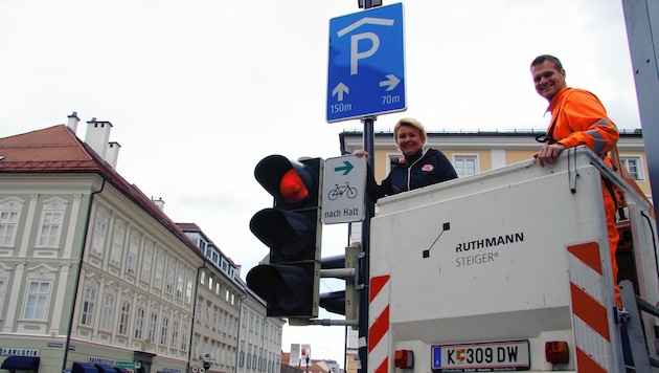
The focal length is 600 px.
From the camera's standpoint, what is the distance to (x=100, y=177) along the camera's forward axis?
108 feet

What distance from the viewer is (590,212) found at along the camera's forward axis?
275 cm

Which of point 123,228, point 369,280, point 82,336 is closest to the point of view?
point 369,280

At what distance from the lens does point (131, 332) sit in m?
37.8

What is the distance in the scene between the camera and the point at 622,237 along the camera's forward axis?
11.4 feet

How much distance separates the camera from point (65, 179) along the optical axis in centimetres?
3262

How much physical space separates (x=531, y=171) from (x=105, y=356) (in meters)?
34.7

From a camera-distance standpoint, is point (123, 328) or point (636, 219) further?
point (123, 328)

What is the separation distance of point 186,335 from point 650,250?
5008 cm

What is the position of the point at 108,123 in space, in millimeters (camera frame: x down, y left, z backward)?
(-4379, 15309, -41219)

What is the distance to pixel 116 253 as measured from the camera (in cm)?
3575

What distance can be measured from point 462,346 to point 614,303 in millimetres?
796

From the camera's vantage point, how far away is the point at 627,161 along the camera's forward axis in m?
33.1

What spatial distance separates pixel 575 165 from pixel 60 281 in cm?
3183

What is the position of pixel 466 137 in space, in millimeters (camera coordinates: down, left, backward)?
(-2884, -8093, -35312)

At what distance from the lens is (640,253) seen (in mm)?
3219

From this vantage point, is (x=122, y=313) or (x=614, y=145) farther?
(x=122, y=313)

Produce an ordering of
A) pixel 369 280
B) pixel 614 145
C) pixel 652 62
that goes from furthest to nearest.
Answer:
pixel 369 280 > pixel 614 145 > pixel 652 62

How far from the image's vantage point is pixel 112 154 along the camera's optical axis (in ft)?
137

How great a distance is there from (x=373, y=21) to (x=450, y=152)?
31210mm

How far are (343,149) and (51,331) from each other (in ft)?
60.6

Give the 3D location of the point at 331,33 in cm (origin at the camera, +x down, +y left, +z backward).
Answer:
(-144, -1, -558)

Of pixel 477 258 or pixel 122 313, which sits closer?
pixel 477 258
